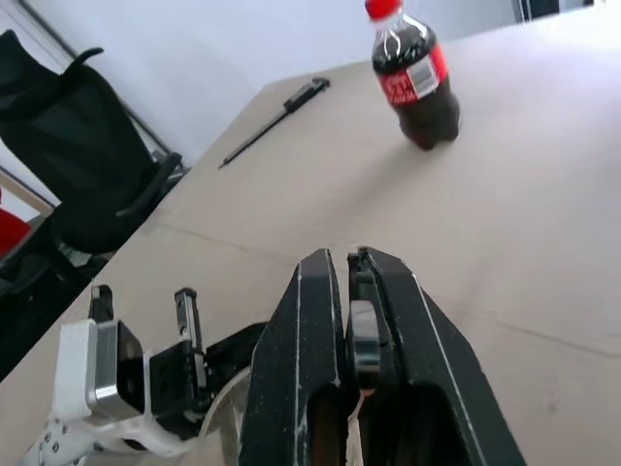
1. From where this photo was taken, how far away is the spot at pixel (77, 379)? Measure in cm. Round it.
17 cm
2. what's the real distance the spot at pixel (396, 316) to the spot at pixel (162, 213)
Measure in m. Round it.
0.66 m
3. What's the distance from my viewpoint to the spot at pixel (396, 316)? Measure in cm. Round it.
7 cm
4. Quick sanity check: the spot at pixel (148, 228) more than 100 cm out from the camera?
no
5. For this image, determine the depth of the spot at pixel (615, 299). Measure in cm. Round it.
21 cm
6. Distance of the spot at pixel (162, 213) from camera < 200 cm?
yes
